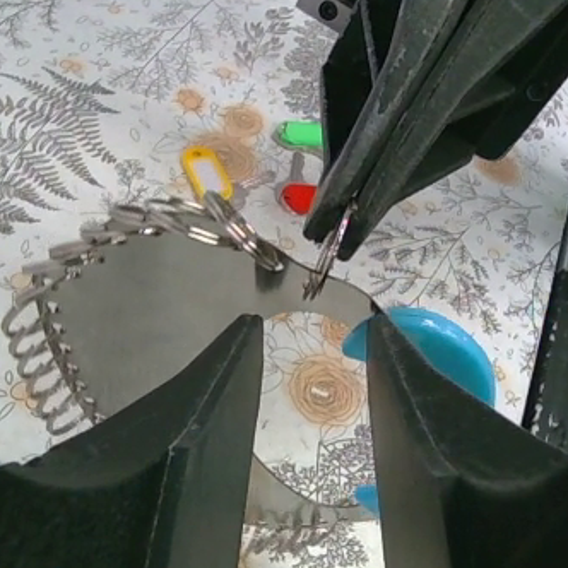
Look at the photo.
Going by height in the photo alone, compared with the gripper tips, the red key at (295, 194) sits higher.
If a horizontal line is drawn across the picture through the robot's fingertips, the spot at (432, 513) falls below it.
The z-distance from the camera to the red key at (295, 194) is 42.4cm.
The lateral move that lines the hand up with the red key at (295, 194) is 1.6cm left.
